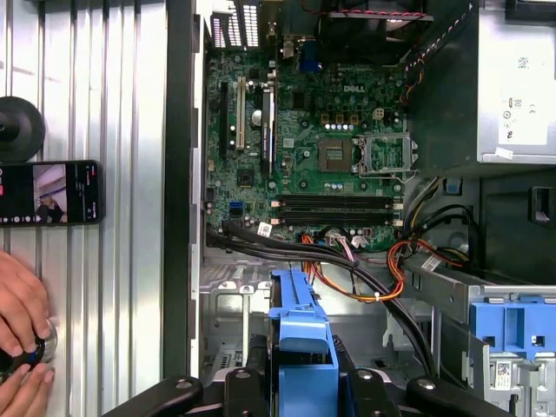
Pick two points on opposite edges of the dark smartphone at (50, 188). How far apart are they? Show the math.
True span: about 7.6 cm
Edge pixels: (49, 162), (52, 224)
Span in the image = sqrt((52 - 49)^2 + (224 - 162)^2) = 62 px
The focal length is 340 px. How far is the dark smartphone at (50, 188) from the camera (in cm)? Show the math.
Depth = focal length * true span / span in the image = 340 * 7.6 / 62 = 41.7 cm
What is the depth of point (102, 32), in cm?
43.4
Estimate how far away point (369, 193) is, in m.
0.430
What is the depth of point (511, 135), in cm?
29.0
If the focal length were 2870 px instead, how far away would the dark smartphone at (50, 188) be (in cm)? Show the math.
Depth = focal length * true span / span in the image = 2870 * 7.6 / 62 = 351.8 cm
